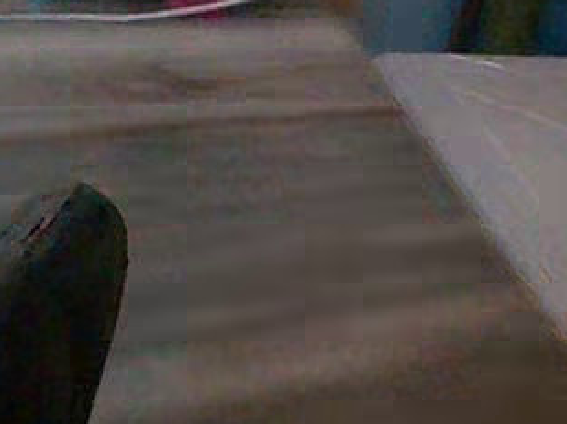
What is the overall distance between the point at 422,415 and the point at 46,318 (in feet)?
0.431

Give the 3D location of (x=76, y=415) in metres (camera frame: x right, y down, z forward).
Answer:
(-0.023, 0.023, 0.085)

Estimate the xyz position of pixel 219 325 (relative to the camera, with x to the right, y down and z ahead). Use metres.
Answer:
(-0.018, 0.032, 0.214)

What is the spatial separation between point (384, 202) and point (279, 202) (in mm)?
40

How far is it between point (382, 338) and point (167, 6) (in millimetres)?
332

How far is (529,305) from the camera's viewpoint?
0.751 feet

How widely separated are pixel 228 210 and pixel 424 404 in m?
0.108

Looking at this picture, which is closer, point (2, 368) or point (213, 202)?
point (2, 368)

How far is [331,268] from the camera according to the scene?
24.1cm

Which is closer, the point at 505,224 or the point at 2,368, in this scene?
the point at 2,368

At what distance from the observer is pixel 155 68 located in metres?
0.394

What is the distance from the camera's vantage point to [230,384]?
0.194 metres

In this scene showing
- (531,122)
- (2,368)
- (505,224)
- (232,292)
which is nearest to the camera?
(2,368)

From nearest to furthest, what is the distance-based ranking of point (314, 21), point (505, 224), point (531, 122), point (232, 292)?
point (232, 292)
point (505, 224)
point (531, 122)
point (314, 21)

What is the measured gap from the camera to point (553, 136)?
0.351m

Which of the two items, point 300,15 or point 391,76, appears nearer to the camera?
point 391,76

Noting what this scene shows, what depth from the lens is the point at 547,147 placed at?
13.40 inches

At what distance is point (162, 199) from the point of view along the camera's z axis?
0.902 feet

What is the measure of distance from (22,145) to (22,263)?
9.62 inches

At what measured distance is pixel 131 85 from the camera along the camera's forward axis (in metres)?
0.372

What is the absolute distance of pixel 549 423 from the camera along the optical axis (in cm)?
18.7

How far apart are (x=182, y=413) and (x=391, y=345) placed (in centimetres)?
6.2

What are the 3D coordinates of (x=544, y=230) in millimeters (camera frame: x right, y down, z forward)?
(96, 7, 272)
